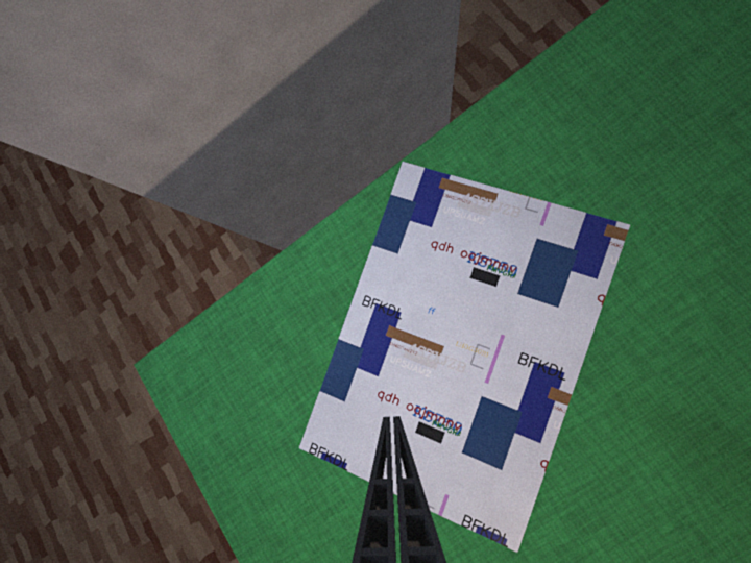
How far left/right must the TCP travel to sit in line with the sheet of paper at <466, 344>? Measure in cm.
Something like 7.5 centimetres right.
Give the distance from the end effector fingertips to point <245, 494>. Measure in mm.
It measures 293 millimetres.
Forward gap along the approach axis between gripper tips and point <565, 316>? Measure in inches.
Still 6.7 inches.
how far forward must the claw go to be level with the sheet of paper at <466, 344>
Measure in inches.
Approx. 6.8 inches.
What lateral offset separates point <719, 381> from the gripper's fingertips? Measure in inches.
Should be 10.6 inches right.
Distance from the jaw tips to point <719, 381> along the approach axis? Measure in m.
Something like 0.135 metres.
